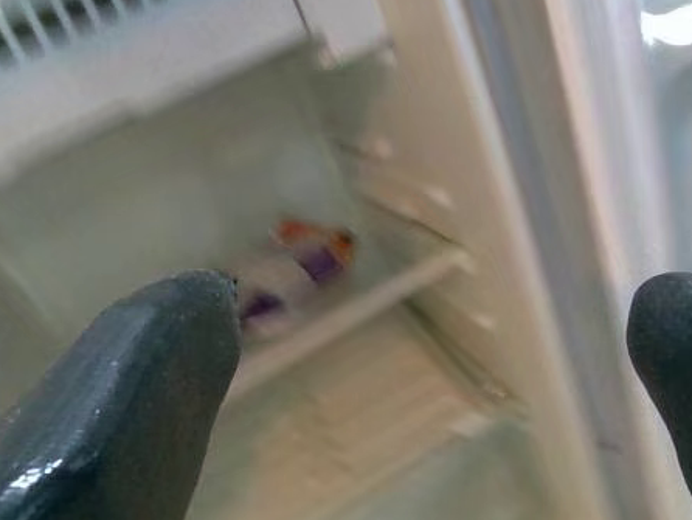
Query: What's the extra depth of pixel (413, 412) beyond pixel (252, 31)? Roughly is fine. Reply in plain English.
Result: It's 8 in farther away.
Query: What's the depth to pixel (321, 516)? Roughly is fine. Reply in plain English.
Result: It's about 23 in away.
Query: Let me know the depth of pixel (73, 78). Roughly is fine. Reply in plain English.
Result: 16 in, roughly.
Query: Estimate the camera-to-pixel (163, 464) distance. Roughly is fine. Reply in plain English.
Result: Close to 3 in.
